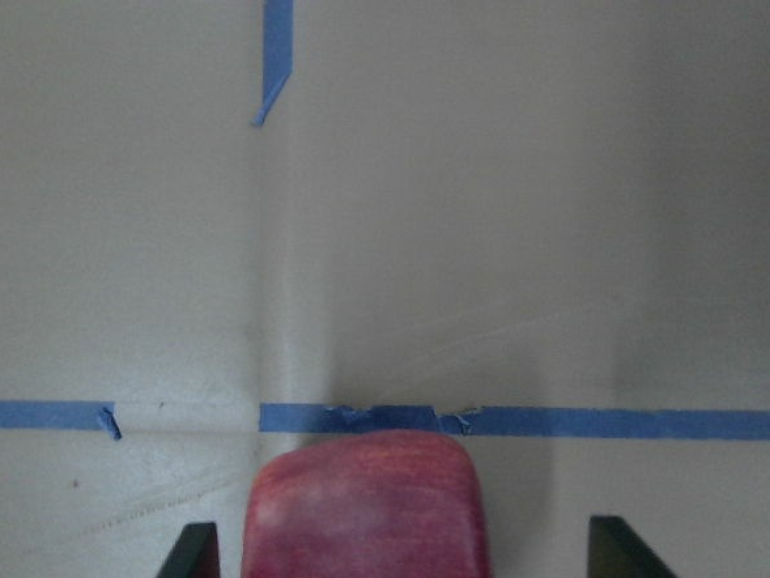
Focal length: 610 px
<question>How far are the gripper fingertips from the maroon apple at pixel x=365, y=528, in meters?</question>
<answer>0.014 m</answer>
